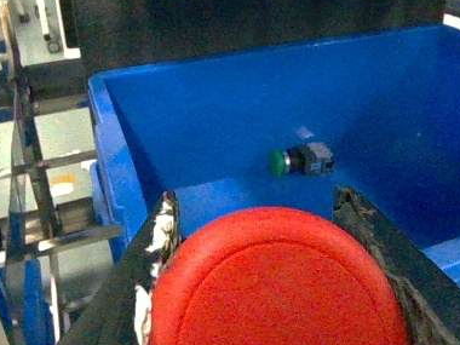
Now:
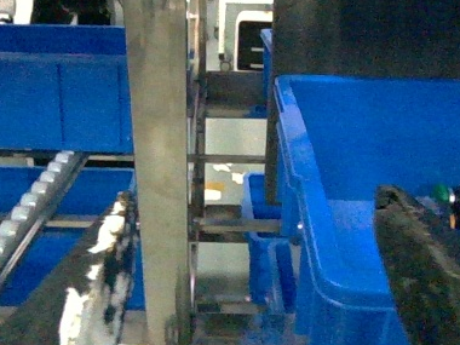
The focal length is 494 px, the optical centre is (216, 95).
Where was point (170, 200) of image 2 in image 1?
out of view
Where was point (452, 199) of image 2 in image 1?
[287, 161]
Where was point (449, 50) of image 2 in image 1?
[261, 17]
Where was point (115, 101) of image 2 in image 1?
out of view
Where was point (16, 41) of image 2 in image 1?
out of view
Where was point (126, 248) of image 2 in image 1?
on the gripper
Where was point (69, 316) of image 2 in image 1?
on the gripper
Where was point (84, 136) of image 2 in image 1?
out of view
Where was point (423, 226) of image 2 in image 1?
on the gripper
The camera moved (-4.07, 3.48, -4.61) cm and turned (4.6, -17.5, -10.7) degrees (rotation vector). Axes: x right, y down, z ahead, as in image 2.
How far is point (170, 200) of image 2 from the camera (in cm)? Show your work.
Match in image 1: out of view, so can't triangulate
Depth ≈ 33.9 cm
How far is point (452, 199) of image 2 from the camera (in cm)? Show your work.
Match in image 1: (287, 161)
Lens distortion: small
With the camera's turn undone = (287, 161) rotated by (-4.6, 17.5, 10.7) degrees = (435, 239)
Shift in y = 239 - 199 = 40 px
Pixels from centre = 239 - 95 = 144 px
Depth = (focal length × move down - pixels from centre × move ahead) / shift = (494 × 3.48 - 144 × (-4.61)) / 40 = (1719.12 - (-663.84)) / 40 = 2382.96 / 40 = 59.6 cm
